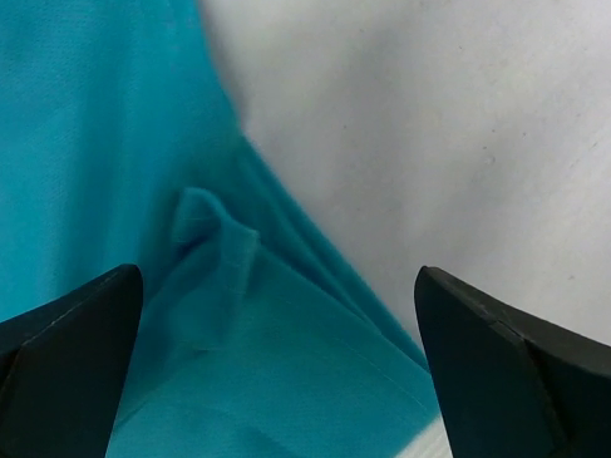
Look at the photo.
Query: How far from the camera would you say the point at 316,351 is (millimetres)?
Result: Roughly 172 millimetres.
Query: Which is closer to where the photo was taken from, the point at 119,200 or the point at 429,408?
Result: The point at 119,200.
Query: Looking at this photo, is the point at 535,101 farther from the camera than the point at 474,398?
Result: Yes.
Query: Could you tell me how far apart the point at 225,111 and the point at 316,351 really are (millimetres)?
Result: Roughly 86 millimetres.
